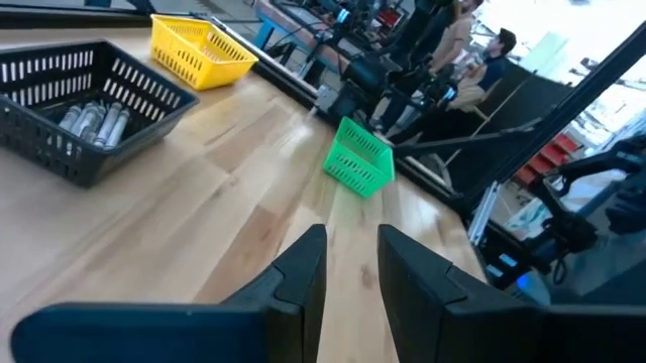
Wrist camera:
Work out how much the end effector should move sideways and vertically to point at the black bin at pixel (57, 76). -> Left 0.249m, then up 0.048m
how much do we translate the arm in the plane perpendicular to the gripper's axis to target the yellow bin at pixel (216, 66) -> Left 0.165m, then up 0.056m
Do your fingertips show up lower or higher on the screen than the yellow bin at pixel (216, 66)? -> Lower
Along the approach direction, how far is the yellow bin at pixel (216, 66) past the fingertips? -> 0.391m
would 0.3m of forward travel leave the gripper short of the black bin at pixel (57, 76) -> No
